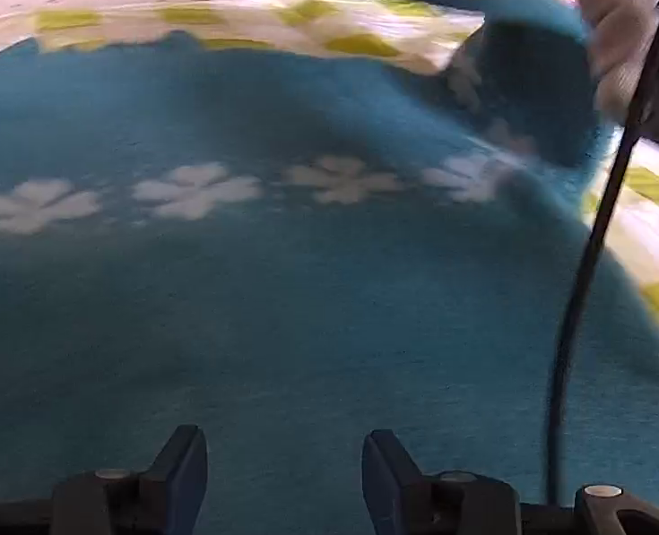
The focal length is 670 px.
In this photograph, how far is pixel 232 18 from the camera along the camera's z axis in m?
0.565

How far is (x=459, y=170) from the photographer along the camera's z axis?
34.4 cm

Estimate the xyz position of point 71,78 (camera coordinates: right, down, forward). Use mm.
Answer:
(-153, -115, 367)

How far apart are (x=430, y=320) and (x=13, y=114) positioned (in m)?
0.246

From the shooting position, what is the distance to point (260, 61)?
1.353ft

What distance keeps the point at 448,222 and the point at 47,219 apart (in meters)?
0.179

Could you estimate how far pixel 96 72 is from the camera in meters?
0.378

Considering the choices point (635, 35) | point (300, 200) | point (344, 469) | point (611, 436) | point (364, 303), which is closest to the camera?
point (635, 35)

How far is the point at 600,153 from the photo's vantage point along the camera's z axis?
13.62 inches

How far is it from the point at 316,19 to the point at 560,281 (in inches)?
15.40

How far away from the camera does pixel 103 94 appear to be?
359 millimetres

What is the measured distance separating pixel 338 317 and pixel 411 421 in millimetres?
50

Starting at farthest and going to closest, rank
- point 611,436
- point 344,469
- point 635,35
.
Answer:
point 611,436 → point 344,469 → point 635,35

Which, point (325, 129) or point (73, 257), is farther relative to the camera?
point (325, 129)

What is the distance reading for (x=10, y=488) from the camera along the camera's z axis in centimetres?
16.6

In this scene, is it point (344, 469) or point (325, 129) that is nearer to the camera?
point (344, 469)

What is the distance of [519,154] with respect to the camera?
0.359 meters

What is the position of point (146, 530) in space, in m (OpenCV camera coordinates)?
(-0.027, 0.039, 0.091)

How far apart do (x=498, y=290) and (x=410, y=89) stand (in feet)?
0.613

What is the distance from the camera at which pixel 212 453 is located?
189 mm

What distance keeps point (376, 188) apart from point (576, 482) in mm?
170

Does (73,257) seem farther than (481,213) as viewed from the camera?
No

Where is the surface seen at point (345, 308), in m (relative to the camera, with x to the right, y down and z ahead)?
(0.006, 0.015, 0.249)
